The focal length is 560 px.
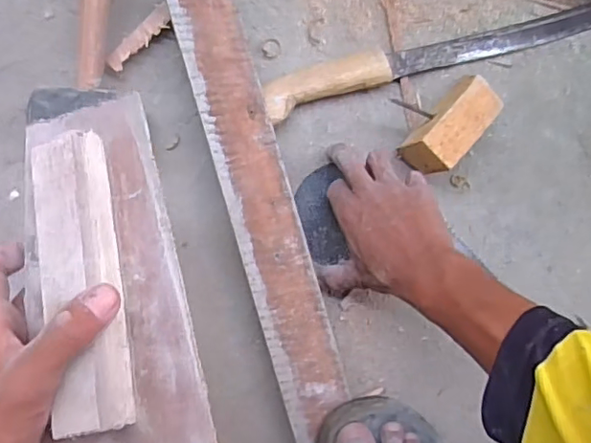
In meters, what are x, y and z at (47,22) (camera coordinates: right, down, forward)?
(-0.233, -0.187, 0.514)

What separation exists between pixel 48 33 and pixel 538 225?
0.52m

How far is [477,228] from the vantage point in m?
0.57

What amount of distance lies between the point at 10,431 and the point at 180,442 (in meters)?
0.08

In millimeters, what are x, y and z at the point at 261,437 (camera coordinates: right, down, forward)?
(-32, 205, 526)

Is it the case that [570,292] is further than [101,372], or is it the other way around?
[570,292]

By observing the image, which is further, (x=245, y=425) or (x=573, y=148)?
(x=573, y=148)

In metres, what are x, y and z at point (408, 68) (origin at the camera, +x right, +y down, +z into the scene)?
(0.110, -0.150, 0.546)

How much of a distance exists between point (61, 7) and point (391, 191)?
35.2cm

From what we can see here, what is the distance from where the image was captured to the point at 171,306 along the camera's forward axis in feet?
1.01

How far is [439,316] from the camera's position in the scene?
15.48 inches

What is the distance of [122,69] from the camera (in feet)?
1.68

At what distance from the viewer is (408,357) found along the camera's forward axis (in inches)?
21.69

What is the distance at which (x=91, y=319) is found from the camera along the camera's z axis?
0.27 m

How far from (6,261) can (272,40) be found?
32.6 centimetres

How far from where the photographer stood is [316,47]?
0.55 meters

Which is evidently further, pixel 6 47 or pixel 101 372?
pixel 6 47

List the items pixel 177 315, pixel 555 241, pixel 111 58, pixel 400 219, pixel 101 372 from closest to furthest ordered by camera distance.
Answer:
pixel 101 372 < pixel 177 315 < pixel 400 219 < pixel 111 58 < pixel 555 241

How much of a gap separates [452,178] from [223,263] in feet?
0.80

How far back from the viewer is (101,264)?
29.9 centimetres

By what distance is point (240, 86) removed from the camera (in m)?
0.47

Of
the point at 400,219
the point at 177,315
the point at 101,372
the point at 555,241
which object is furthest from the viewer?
the point at 555,241

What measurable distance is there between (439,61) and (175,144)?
0.892 ft
